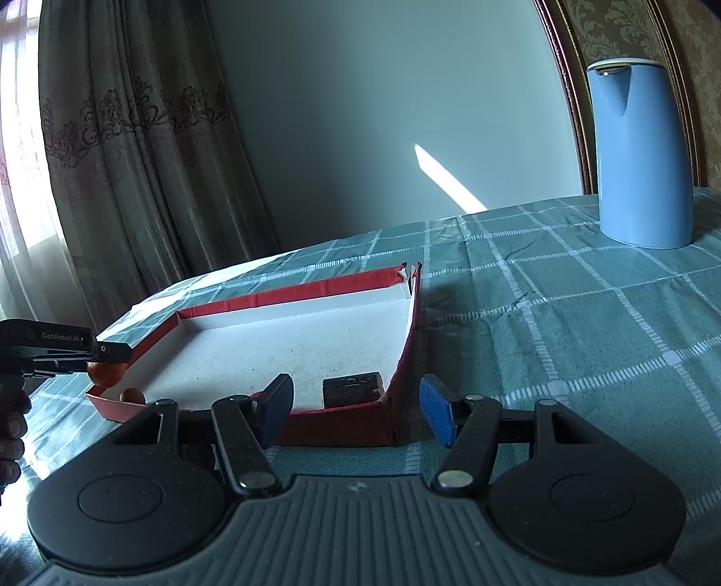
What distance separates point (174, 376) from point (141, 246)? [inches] about 31.5in
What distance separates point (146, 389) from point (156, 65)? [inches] about 47.7in
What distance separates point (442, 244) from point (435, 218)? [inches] about 27.0in
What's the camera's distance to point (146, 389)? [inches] about 12.1in
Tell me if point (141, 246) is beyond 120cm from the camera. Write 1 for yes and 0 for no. 0
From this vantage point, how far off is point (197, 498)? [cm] about 4.8cm
